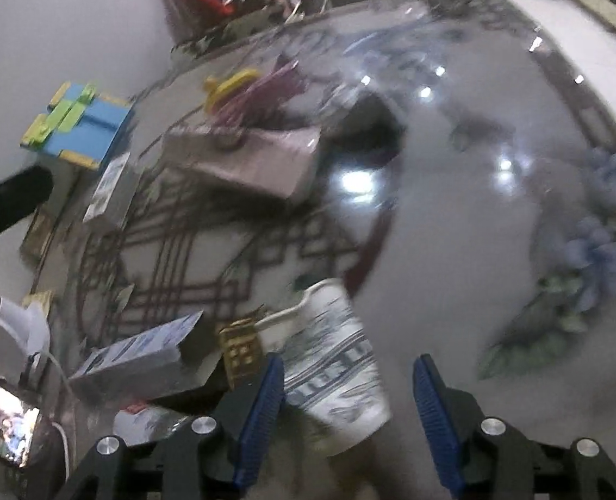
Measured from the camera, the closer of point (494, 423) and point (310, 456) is point (494, 423).
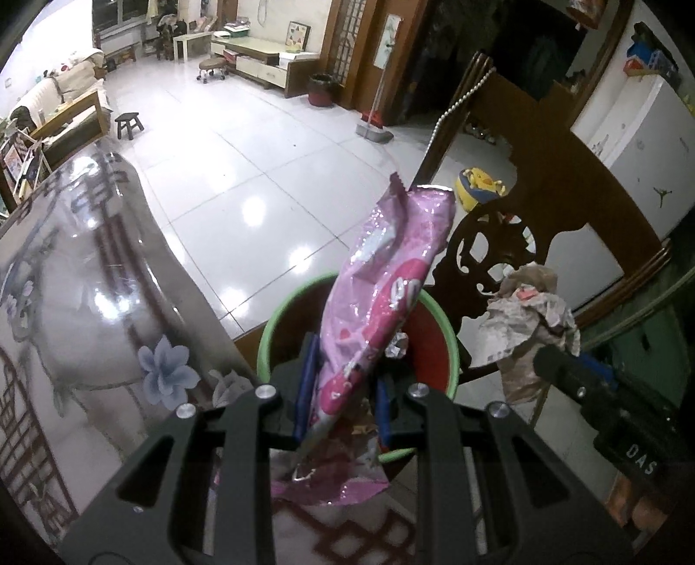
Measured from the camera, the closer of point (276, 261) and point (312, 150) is point (276, 261).
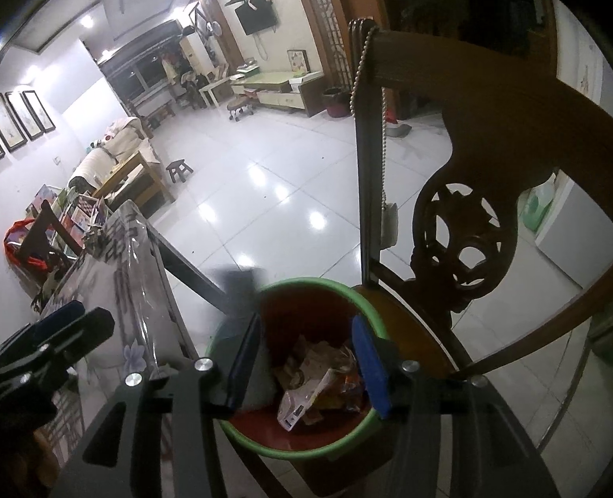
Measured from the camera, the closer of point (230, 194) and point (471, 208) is point (471, 208).
